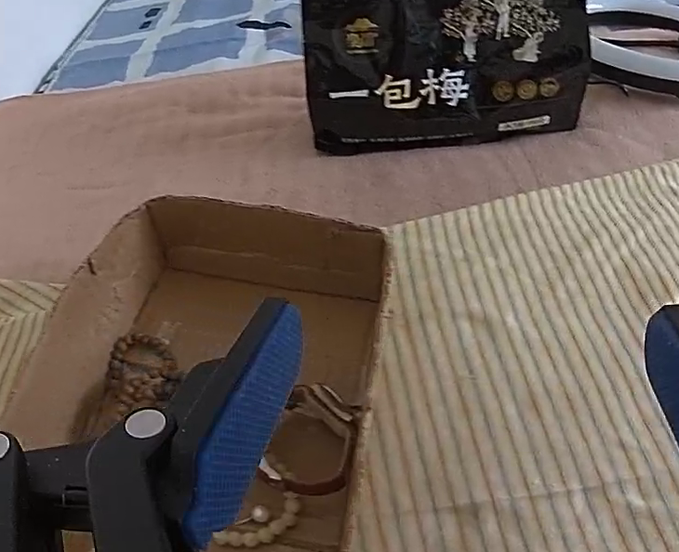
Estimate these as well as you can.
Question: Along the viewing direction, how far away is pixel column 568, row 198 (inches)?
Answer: 15.7 inches or so.

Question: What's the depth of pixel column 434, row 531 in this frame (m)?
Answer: 0.260 meters or so.

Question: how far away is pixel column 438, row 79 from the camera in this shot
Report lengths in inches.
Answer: About 16.8 inches.

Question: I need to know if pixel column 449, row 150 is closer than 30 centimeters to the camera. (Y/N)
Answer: N

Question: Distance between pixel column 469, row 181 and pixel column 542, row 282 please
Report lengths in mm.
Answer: Roughly 115 millimeters in a straight line.

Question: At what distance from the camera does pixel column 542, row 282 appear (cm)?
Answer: 35.3 centimeters from the camera.

